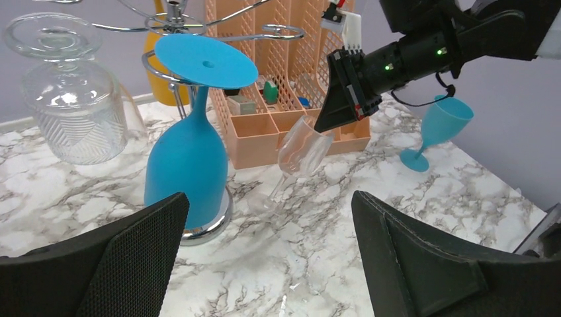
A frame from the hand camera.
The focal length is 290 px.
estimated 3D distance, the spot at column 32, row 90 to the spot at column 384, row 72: 352 mm
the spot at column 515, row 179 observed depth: 740 mm
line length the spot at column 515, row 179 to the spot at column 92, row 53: 925 mm
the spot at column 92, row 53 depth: 211 mm
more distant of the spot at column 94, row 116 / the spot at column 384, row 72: the spot at column 384, row 72
